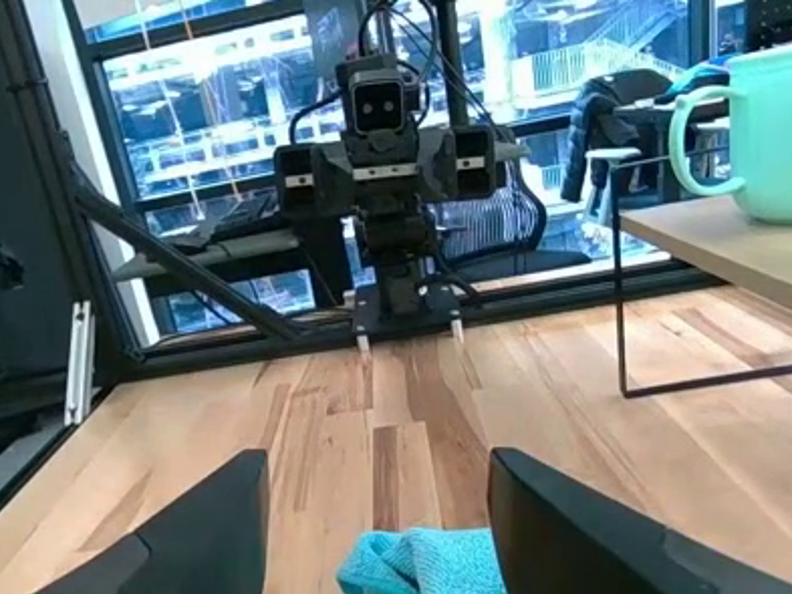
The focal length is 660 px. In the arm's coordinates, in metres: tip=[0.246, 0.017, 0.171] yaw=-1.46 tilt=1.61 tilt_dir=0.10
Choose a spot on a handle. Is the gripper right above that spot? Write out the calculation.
Handle: at (718, 91)
Spot straight below the gripper: below the image
Error right in the image ≈ 0.216 m
Error up in the image ≈ 0.283 m
Image right, in the arm's axes = (cos(yaw), sin(yaw)) = (cos(-1.46), sin(-1.46)) = (0.111, -0.994)
Image up, in the arm's axes = (-sin(yaw), cos(yaw)) = (0.994, 0.111)
Move = error right × image right + error up × image up = 0.216 × (0.111, -0.994) + 0.283 × (0.994, 0.111) = (0.305, -0.183) m
Target = tip + move = (0.246, 0.017) + (0.305, -0.183) = (0.551, -0.166) m
Length of the move = √(0.305² + (-0.183)²) = 0.356 m
Lined up (within 0.02 m)? 0.356 ≥ 0.02, so no
